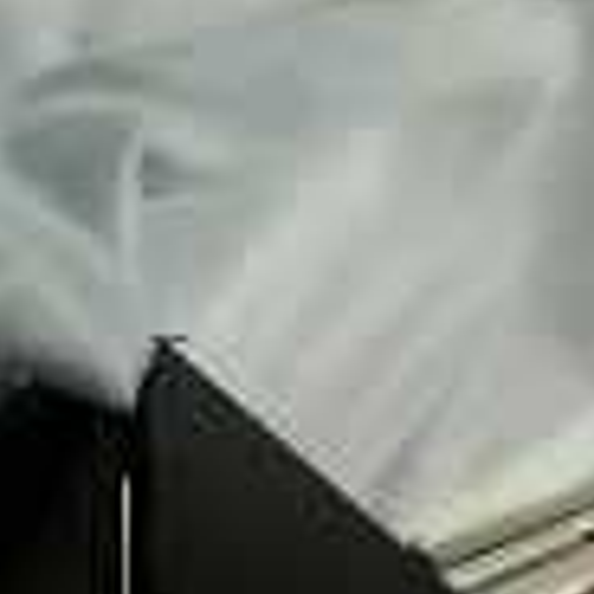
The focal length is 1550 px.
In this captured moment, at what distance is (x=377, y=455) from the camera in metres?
0.277

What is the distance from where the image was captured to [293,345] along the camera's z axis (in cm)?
24.2

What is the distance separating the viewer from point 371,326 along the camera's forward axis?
0.834ft

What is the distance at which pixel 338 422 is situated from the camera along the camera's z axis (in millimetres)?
263
